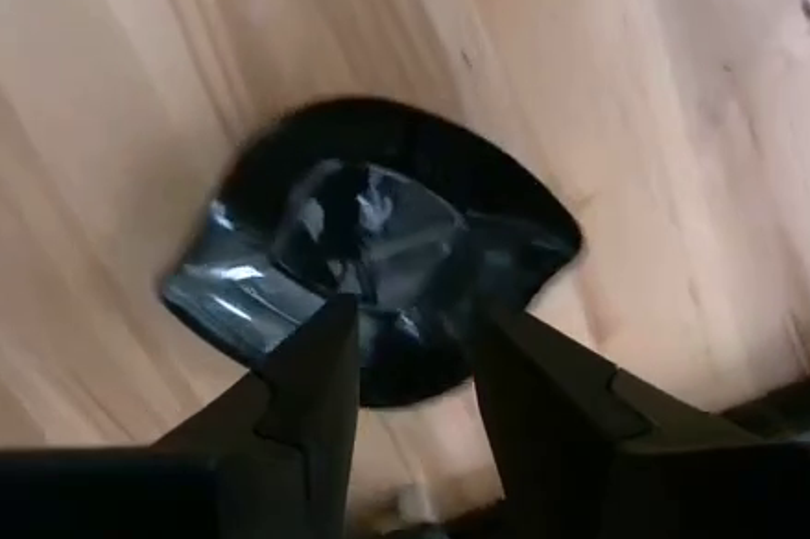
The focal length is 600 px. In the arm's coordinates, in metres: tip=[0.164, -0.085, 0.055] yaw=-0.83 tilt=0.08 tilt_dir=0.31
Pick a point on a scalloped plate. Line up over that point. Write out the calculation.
Scalloped plate: pixel (364, 270)
Going straight down, the gripper lands at: (395, 219)
Error right in the picture: about -0.009 m
Error up in the picture: about -0.015 m
Picture right, in the arm's axes = (cos(yaw), sin(yaw)) = (cos(-0.83), sin(-0.83)) = (0.675, -0.738)
Picture up, in the arm's axes = (-sin(yaw), cos(yaw)) = (0.738, 0.675)
Move = error right * picture right + error up * picture up = -0.009 * (0.675, -0.738) + (-0.015) * (0.738, 0.675) = (-0.017, -0.003) m
Goal = tip + move = (0.164, -0.085) + (-0.017, -0.003) = (0.147, -0.088) m
Length of the move = sqrt((-0.017)^2 + (-0.003)^2) = 0.017 m
Lined up already (within 0.02 m)? 0.017 < 0.02, so yes
